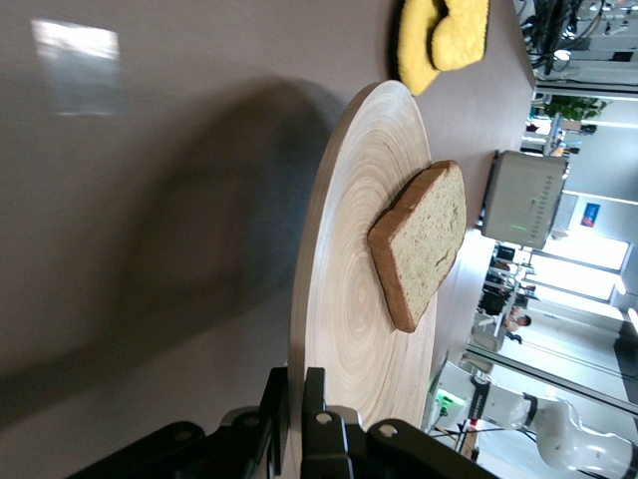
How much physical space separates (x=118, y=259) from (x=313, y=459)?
0.124 meters

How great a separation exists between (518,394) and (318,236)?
117.8 cm

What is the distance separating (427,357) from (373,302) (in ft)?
0.473

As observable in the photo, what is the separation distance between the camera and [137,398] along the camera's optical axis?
0.196m

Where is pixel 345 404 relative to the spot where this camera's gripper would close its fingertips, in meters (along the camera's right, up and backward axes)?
(0.026, -0.048, -0.100)

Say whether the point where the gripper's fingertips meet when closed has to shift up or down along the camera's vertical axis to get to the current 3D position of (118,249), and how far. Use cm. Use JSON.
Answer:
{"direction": "up", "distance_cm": 6.0}

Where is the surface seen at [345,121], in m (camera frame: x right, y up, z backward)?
(0.011, 0.058, -0.182)

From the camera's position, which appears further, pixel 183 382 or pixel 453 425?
pixel 453 425

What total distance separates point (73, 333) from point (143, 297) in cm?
3.3

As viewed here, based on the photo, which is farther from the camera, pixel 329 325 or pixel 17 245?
pixel 329 325

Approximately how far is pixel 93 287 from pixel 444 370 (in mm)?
1196

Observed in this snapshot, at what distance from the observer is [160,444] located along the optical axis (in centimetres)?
10.5

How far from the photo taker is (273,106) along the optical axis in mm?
233

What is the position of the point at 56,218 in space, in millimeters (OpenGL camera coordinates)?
(-99, 10, -143)

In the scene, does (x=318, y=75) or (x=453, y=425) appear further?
(x=453, y=425)

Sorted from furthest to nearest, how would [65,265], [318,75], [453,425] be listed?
1. [453,425]
2. [318,75]
3. [65,265]

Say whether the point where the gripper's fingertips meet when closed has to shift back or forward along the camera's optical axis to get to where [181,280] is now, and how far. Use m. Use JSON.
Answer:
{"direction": "forward", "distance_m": 0.039}

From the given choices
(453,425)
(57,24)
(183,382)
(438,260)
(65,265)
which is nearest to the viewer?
(57,24)

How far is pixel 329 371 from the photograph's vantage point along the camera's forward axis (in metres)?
0.244

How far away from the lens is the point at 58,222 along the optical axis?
14.4 cm

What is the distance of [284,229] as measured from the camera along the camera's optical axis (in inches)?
10.79

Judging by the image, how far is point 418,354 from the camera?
14.72 inches

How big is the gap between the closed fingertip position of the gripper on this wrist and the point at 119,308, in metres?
0.089

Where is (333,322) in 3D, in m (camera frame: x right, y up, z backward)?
(0.007, -0.049, -0.242)

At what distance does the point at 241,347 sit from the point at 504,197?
965mm

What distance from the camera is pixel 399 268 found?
27.7cm

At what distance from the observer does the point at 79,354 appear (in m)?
0.164
